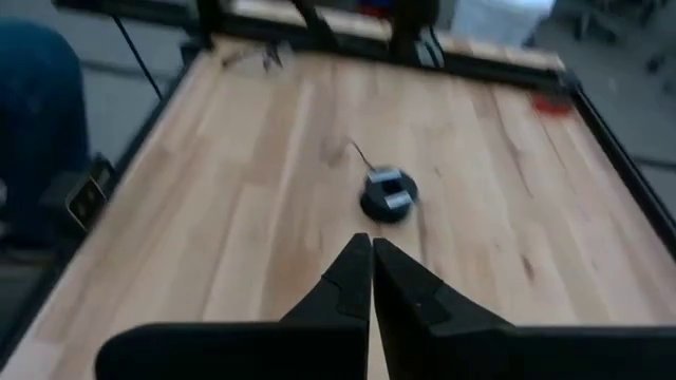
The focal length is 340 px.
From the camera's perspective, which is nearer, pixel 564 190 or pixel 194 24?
pixel 564 190

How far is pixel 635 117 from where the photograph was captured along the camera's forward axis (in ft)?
7.422

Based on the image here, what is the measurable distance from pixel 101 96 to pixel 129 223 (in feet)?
5.134

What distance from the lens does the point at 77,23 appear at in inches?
74.73

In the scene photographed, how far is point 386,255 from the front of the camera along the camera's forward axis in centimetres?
8.9

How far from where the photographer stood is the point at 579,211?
0.490m

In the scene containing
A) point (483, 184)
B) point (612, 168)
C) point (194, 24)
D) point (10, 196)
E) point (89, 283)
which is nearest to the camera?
point (89, 283)

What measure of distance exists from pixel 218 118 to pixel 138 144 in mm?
110

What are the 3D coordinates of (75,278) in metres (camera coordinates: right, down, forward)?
(-0.253, 0.083, 0.324)

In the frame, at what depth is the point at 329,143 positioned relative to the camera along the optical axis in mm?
502

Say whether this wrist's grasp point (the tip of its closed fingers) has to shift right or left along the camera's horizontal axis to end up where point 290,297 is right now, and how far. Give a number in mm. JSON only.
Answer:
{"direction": "left", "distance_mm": 60}

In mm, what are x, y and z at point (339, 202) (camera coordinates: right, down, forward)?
(0, 13, 435)

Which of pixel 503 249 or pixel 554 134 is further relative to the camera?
pixel 554 134

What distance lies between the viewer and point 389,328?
3.21 inches

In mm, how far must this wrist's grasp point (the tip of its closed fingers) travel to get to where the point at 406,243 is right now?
311

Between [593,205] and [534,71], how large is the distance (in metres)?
0.346

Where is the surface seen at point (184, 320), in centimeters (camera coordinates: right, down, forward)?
(-14.5, 12.0, 31.6)

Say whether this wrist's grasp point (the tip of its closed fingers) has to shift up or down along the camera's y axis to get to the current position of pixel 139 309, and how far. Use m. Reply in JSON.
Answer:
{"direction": "down", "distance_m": 0.092}

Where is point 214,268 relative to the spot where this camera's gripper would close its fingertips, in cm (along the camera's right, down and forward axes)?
(-14.0, 6.1, 24.4)

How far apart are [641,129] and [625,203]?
2.298m

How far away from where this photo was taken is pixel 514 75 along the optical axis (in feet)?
2.255

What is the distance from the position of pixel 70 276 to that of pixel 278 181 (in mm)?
234

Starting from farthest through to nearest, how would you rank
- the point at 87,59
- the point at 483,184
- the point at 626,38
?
the point at 626,38
the point at 87,59
the point at 483,184

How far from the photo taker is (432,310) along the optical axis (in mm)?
62

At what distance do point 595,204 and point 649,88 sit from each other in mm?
2949

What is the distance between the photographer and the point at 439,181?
1.592 ft

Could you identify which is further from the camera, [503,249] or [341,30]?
[341,30]
